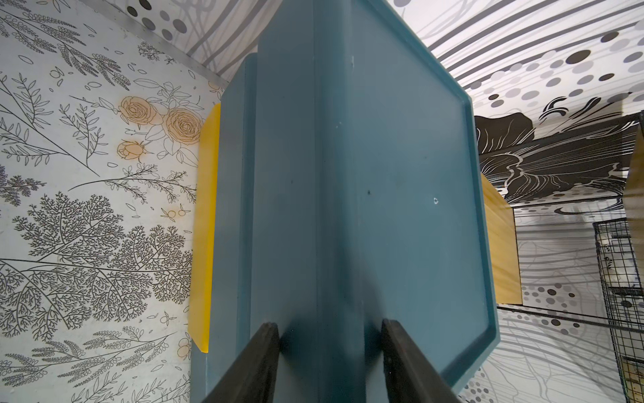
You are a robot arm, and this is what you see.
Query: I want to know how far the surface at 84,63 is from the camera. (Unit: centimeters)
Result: 20.4 cm
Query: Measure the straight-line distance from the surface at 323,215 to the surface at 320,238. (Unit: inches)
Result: 0.3 in
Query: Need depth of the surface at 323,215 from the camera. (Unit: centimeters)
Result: 8.9 cm
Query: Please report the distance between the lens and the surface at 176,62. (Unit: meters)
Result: 0.255 m
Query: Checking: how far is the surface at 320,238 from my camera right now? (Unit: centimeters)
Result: 8.9 cm
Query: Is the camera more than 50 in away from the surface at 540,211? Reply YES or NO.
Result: NO
